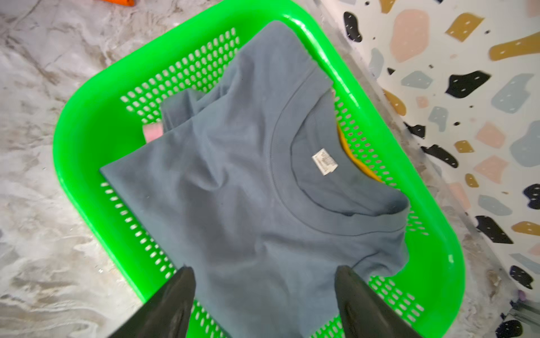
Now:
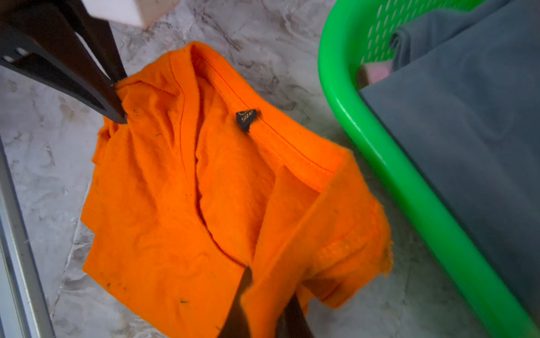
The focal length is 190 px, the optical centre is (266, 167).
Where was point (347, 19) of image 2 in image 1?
[80, 113]
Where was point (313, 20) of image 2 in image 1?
hidden
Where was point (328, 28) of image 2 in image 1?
[60, 122]
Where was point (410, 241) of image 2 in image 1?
hidden
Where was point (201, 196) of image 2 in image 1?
out of view
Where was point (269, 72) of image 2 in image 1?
hidden
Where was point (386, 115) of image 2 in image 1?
[122, 182]
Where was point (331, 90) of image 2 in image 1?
[59, 175]
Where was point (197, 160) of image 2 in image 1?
out of view
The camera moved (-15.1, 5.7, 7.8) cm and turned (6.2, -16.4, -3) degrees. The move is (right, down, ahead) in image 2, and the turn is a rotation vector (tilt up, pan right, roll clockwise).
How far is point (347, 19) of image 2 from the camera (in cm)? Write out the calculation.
Match in image 1: (80, 113)
Lens distortion: small, but non-square pixels can throw off triangulation
Depth by eye ≈ 11.7 cm
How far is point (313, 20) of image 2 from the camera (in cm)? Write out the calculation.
Match in image 1: hidden, so can't triangulate
Depth by eye ≈ 23.4 cm
